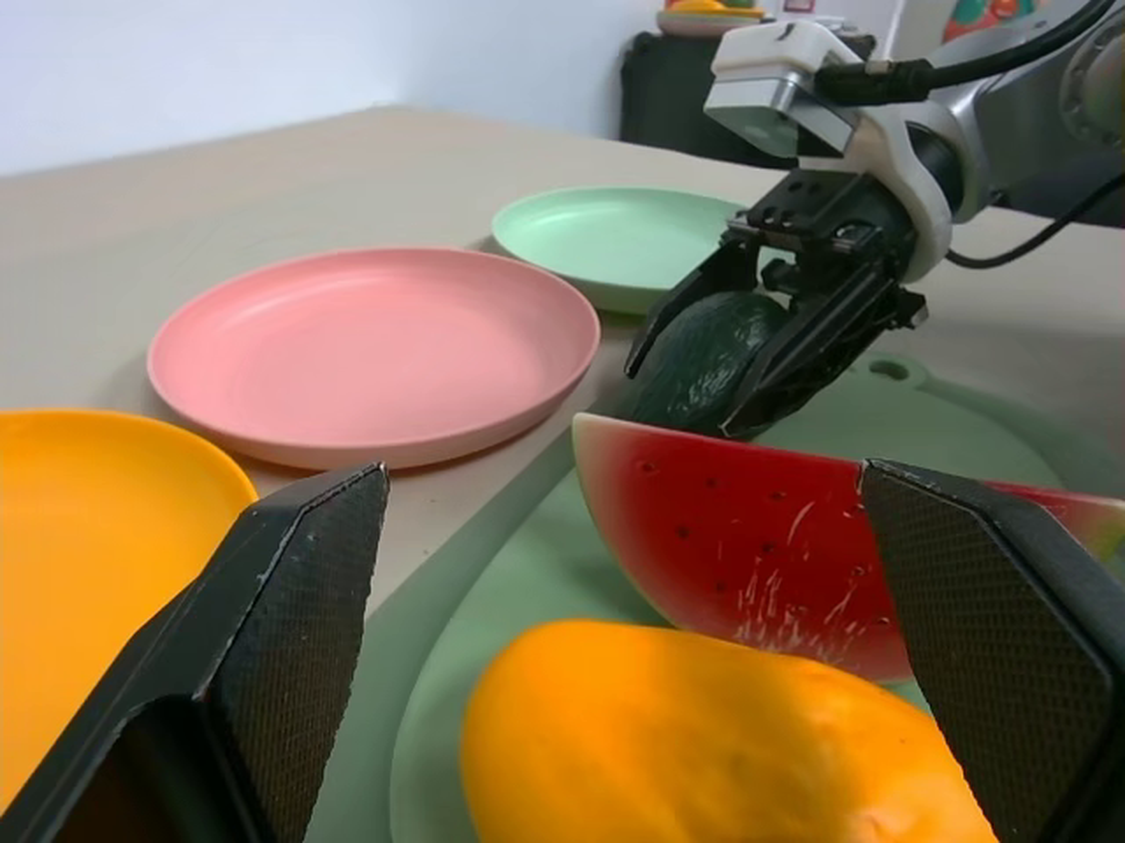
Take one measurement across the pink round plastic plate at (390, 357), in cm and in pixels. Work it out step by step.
True span ≈ 18.6 cm
Edges: (148, 363), (593, 353)
Apparent span = √((593 − 148)² + (363 − 353)²) = 445 px
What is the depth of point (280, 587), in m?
0.066
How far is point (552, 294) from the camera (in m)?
0.358
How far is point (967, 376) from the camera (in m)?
0.327
